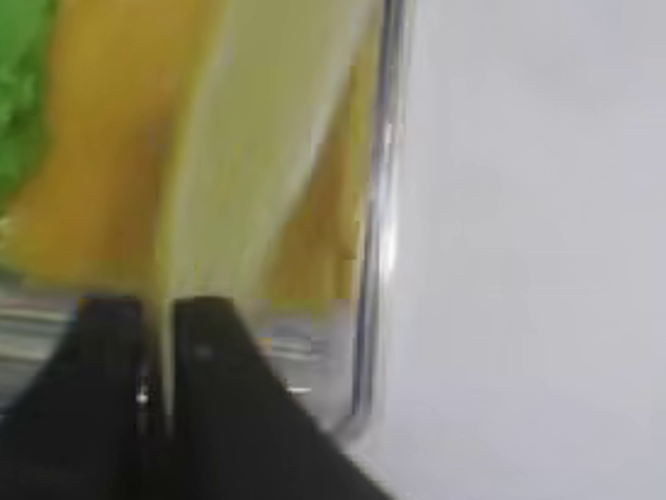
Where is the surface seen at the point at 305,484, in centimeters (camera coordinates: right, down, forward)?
(-0.2, 1.6, 8.3)

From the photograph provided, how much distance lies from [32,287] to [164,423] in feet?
0.491

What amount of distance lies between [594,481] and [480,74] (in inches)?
3.50

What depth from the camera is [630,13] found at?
0.267 metres

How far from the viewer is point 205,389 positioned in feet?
0.319

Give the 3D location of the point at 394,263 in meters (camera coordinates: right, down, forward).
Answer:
(0.013, 0.003, 0.267)

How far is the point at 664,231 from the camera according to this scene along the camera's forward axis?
0.263 meters

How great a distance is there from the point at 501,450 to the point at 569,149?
66mm

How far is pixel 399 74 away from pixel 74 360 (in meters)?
0.179

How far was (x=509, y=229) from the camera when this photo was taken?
26.5cm

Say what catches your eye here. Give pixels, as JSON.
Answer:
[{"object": "cheese slice", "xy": [273, 61]}]

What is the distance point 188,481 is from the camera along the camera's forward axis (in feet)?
0.310

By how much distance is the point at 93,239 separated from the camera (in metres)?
0.238

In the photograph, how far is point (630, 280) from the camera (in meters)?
0.263

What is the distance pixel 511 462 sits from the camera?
0.261m

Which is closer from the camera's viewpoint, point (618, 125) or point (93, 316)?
point (93, 316)

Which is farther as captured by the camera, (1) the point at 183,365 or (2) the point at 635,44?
(2) the point at 635,44

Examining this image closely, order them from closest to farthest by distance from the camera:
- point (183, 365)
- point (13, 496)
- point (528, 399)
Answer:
point (13, 496)
point (183, 365)
point (528, 399)
